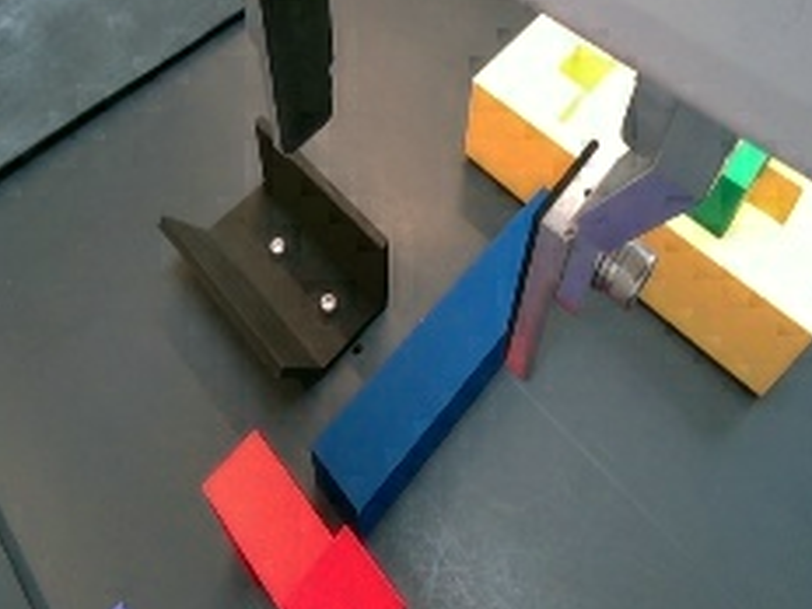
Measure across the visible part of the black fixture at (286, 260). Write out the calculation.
Physical size ≈ 11.9 cm
Edge pixels: (235, 207), (358, 335)
Size in the image = √((358 − 235)² + (335 − 207)²) = 178 px
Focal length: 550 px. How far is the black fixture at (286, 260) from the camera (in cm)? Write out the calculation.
Distance = focal length × physical size / size in the image = 550 × 11.9 / 178 = 36.8 cm
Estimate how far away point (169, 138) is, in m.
0.425
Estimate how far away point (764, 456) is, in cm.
31.1
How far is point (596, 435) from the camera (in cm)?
31.8
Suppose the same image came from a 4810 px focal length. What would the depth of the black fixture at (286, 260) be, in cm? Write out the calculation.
Distance = focal length × physical size / size in the image = 4810 × 11.9 / 178 = 321.6 cm
